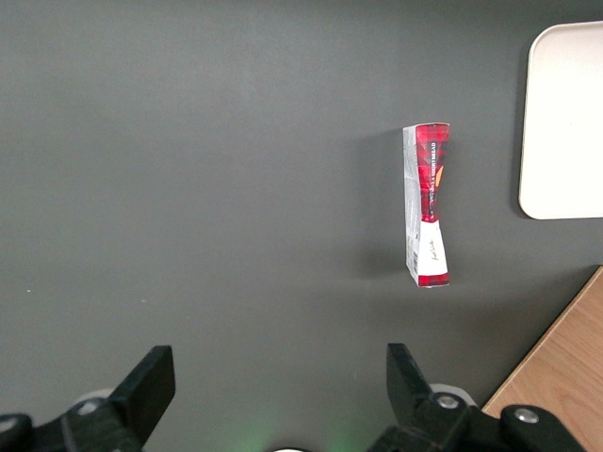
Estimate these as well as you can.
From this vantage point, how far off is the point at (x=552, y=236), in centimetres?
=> 55.7 cm
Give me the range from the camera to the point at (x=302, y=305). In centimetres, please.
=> 61.2 cm
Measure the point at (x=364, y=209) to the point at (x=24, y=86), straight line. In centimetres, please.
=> 56.2 cm
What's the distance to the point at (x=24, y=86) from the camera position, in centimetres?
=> 56.7 cm
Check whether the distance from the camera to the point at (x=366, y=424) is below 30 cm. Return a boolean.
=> False
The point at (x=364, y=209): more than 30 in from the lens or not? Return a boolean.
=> False
